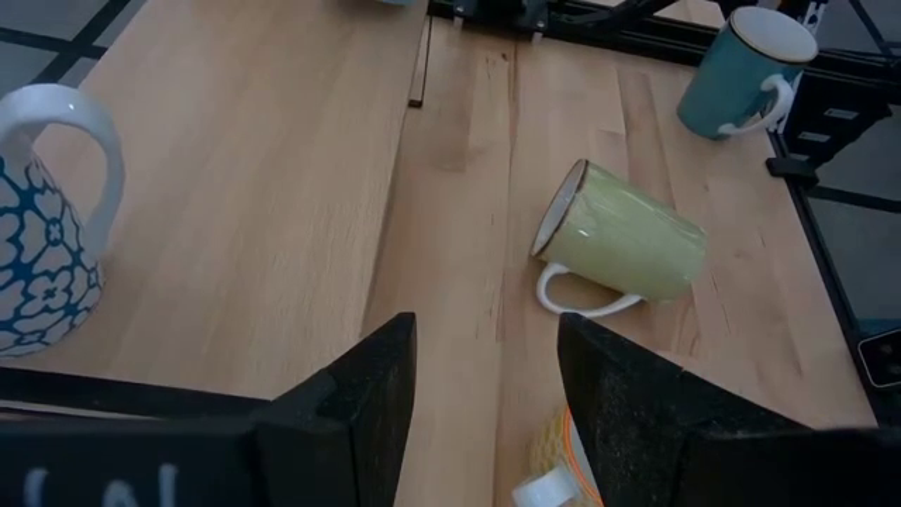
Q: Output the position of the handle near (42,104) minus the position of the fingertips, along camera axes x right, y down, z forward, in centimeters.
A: (-13.9, -6.7, 3.2)
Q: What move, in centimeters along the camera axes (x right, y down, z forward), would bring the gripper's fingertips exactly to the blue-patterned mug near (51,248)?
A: (-15.9, -2.3, 5.7)
